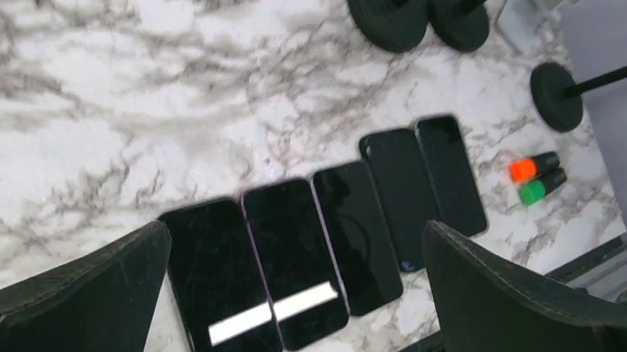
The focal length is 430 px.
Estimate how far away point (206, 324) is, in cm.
33.3
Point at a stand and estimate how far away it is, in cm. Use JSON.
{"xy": [555, 90], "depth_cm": 63.8}
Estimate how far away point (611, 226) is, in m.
0.66
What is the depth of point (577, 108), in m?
0.66
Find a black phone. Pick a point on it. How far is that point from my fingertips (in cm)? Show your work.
Where the fingertips would meet: pixel (296, 231), depth: about 14.9 cm
Black phone: pixel (349, 204), depth: about 41.8 cm
Ahead = object depth - fingertip depth = 41.8 - 14.9 = 26.9 cm
Right of the fingertips: about 4.0 cm
Down from the fingertips: about 0.7 cm
Distance = sqrt(ahead^2 + right^2 + down^2) = sqrt(26.9^2 + 4.0^2 + 0.7^2) = 27.2 cm
